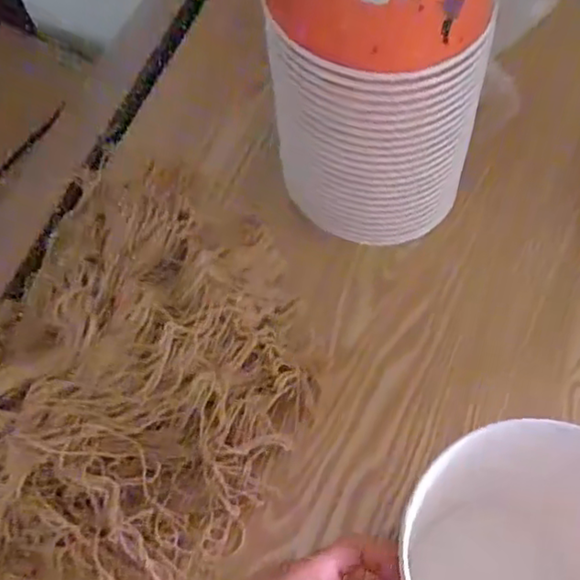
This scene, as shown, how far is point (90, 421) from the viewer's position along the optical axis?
464mm

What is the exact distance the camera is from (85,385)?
1.546 feet

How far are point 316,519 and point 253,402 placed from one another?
0.335 feet

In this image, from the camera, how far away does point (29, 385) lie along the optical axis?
1.540ft

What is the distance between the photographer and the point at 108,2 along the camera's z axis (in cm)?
91.7

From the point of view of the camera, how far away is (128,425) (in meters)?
0.465

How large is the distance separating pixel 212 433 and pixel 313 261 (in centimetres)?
19.0

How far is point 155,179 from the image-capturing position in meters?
0.632

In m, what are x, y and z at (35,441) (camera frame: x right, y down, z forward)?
(-0.175, 0.110, 0.457)

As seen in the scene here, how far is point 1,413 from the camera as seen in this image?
46.1 cm

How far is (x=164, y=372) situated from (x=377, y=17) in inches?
10.61

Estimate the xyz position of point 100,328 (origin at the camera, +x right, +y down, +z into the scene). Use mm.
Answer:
(-135, 34, 491)

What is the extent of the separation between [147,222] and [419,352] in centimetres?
25.3

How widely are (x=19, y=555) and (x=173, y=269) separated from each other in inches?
9.48

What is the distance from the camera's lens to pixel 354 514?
1.515ft

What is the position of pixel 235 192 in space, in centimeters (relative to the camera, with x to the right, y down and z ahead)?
(-4.4, -8.1, 63.2)

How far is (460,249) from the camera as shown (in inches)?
22.73

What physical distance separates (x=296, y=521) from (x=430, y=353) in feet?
0.590
